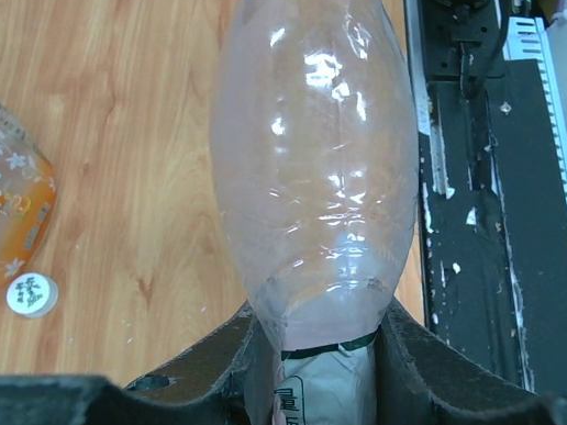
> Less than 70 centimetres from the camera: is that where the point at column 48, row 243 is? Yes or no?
yes
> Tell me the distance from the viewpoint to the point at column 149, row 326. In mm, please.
343 millimetres
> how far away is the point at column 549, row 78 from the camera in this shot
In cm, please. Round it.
41 centimetres
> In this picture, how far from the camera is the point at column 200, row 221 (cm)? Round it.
37 centimetres
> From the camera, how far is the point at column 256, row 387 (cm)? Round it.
8 centimetres
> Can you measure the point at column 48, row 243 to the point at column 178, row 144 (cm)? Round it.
12 centimetres
